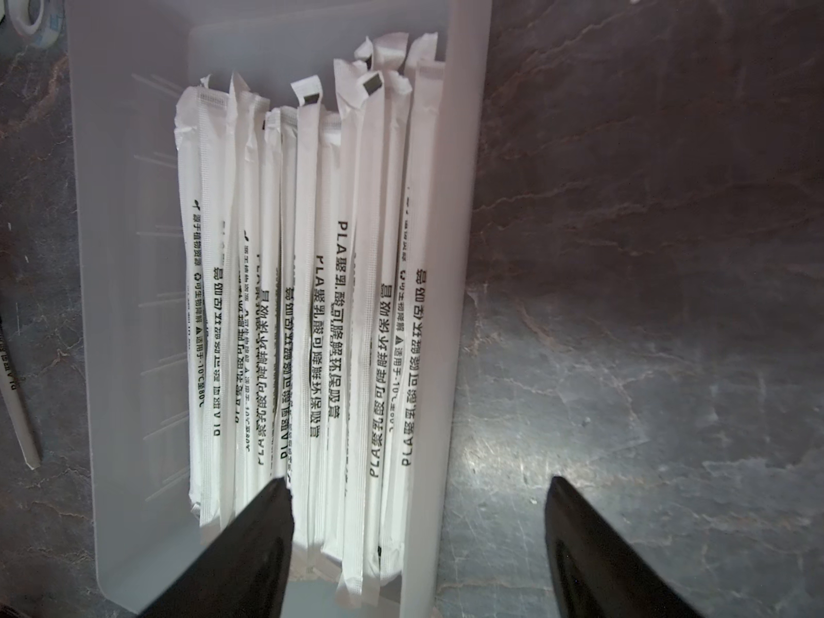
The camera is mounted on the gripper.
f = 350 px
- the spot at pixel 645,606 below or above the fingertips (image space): Below.
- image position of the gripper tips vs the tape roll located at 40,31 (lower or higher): Lower.
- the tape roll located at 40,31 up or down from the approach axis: Up.
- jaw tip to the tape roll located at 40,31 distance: 36.1 cm.
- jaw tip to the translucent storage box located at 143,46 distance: 23.7 cm.
